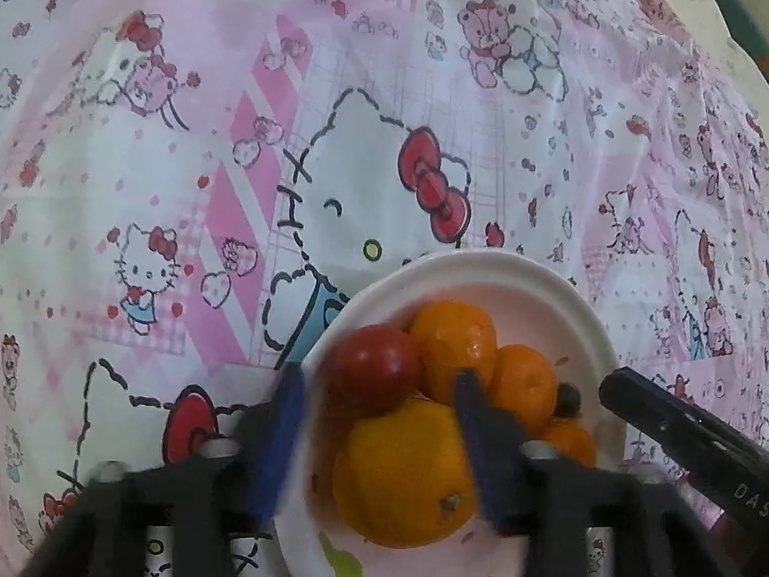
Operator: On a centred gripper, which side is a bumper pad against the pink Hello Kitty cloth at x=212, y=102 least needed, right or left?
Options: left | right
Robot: right
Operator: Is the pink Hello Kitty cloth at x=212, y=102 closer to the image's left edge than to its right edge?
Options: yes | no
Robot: yes
